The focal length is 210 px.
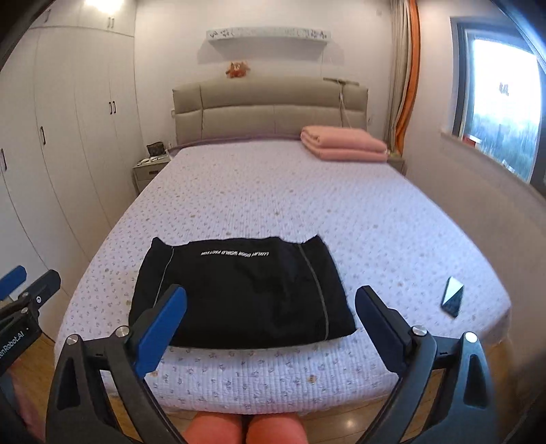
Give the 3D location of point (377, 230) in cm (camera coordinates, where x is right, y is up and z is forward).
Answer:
(44.3, -0.6, 79.9)

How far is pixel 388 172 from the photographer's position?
1.392m

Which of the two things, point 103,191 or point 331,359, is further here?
point 103,191

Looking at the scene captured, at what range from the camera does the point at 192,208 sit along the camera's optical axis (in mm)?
915

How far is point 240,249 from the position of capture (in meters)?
0.614

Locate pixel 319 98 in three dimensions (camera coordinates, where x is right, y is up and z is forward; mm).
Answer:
(480, 1294, 1761)

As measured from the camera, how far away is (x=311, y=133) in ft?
5.144

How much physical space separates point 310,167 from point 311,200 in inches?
18.22

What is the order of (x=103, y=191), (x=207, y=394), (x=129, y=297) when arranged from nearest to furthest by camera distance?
(x=207, y=394), (x=129, y=297), (x=103, y=191)

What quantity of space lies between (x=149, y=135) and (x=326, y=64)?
2159 mm

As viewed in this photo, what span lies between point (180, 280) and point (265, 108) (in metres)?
1.784

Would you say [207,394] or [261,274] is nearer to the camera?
[207,394]

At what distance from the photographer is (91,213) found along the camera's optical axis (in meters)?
1.206

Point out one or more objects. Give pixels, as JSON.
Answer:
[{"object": "ceiling lamp", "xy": [102, 7]}]

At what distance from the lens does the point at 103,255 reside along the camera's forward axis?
0.631m

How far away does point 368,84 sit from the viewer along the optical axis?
1.821 meters

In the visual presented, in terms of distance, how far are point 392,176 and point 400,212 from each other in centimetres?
56.9

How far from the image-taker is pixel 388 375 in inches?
13.57
